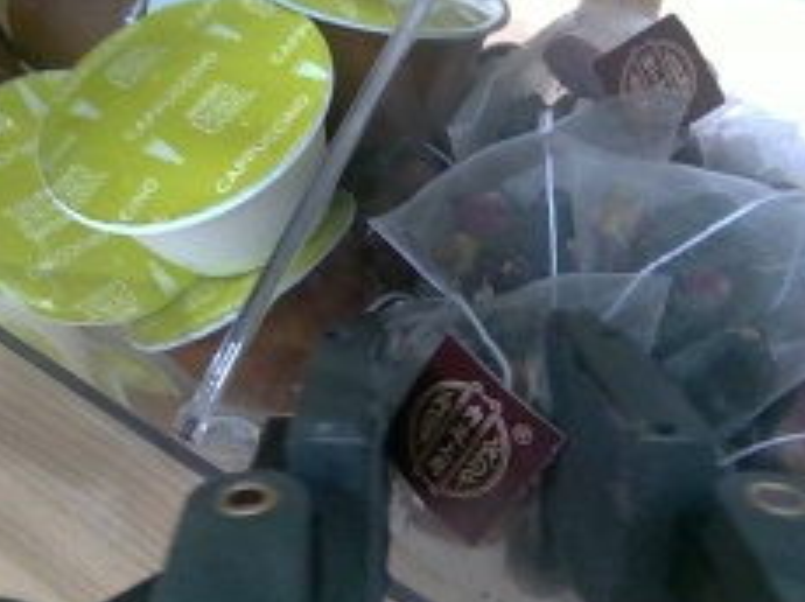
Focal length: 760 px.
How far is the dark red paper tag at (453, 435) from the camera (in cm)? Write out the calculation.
Actual size ≈ 1.7 cm
Opposite edges: (408, 395), (520, 495)
Apparent size = √((520 − 408)² + (495 − 395)²) = 150 px
Depth = focal length × actual size / apparent size = 760 × 1.7 / 150 = 8.6 cm
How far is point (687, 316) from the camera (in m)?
0.115
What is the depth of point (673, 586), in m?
0.075
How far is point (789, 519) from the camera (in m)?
0.064
